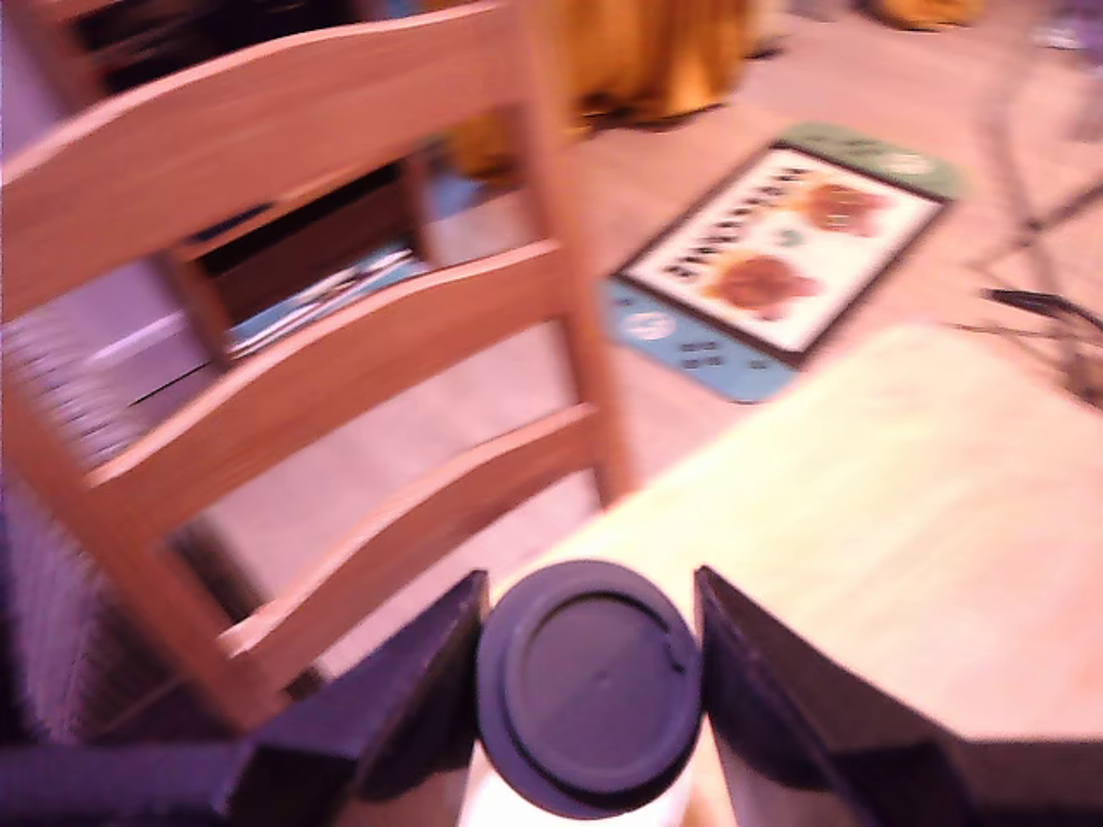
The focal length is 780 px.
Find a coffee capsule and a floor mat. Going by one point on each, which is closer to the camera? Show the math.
Coffee capsule: pixel (588, 683), depth ≈ 11.3 cm
Floor mat: pixel (776, 242), depth ≈ 158.0 cm
Comparison: 11.3 < 158.0
Closer to the camera: coffee capsule
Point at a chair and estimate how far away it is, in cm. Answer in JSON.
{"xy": [311, 397], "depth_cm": 42.0}
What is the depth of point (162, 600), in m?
0.409
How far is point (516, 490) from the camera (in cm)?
54.0
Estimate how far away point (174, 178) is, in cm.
32.7
